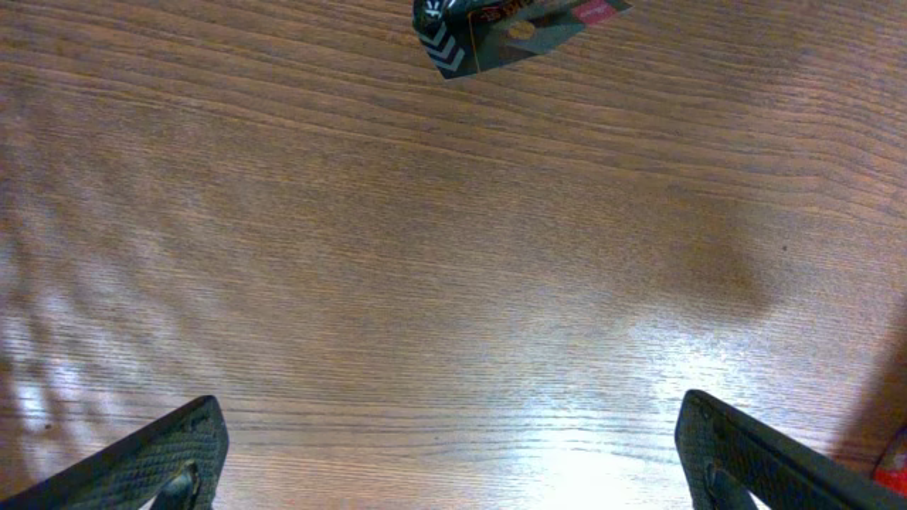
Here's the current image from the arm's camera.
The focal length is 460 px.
Prompt: Please report the left/right offset of the small dark packet at [479, 34] from the gripper. No need to be exact. Don't use digits.
Response: Right by one centimetre.

Prompt: Robot self-check: advance 7 centimetres in gripper direction; still short of the small dark packet at [479, 34]?
Response: Yes.

